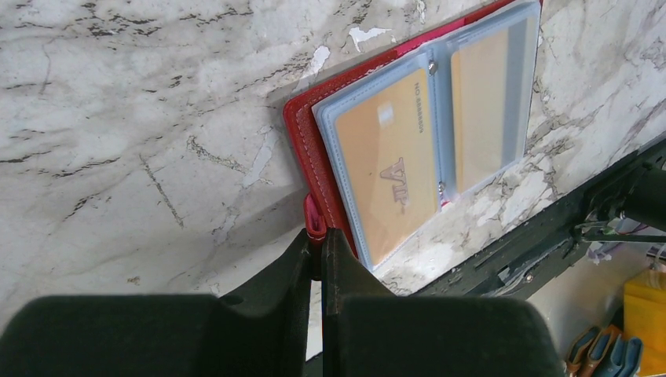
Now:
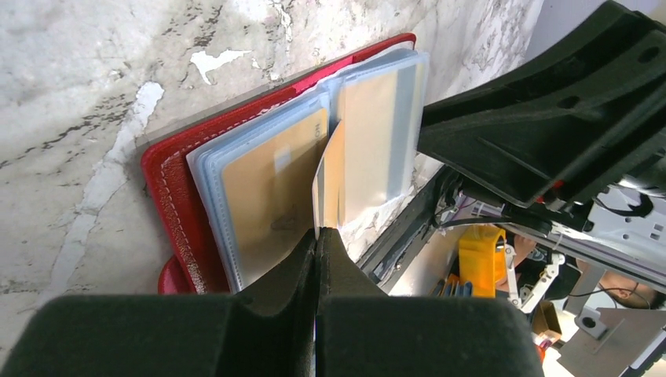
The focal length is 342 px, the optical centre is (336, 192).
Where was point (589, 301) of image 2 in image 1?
out of view
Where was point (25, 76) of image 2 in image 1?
[262, 36]
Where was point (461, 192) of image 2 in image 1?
[622, 213]
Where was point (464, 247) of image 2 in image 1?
[632, 294]
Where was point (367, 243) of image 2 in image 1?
[491, 236]
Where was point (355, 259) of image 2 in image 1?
[476, 249]
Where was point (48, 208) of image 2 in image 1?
[258, 119]
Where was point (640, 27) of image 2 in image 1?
out of view
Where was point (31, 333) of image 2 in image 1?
on the gripper
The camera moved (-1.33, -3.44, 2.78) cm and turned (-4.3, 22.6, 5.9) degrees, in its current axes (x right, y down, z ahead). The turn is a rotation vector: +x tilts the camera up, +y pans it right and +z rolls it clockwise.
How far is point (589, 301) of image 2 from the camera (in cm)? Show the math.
Same point in image 1: out of view, so can't triangulate
Depth by eye ~ 74.5 cm
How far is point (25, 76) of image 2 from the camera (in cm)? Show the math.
Same point in image 1: (262, 36)
Lens distortion: small
Corrected for the turn = (262, 36) rotated by (4.3, -22.6, -5.9) degrees = (68, -14)
Parallax in y = -14 - 76 = -90 px
Pixels from centre = -14 - 192 = -206 px
Depth = (focal length * move down - pixels from centre * move ahead) / parallax = (342 * (-3.44) - (-206) * 2.78) / (-90) = (-1176.48 - (-572.68)) / (-90) = -603.8 / (-90) = 6.7 cm
